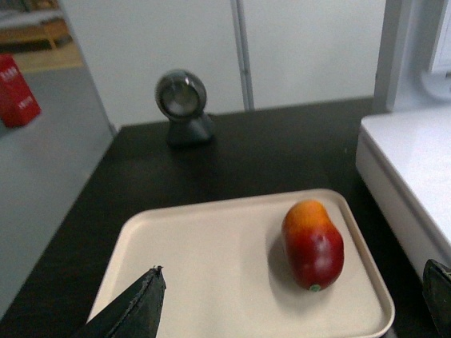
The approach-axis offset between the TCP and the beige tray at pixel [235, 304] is 6.3 inches.
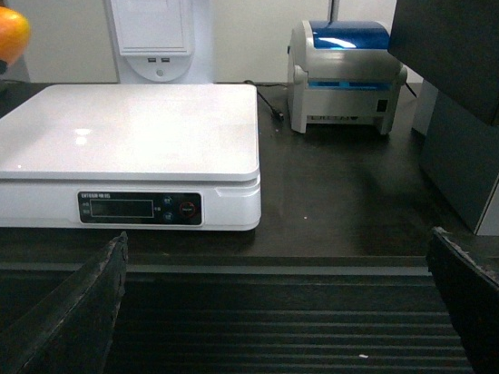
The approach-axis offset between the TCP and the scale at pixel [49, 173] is 9.5 inches.
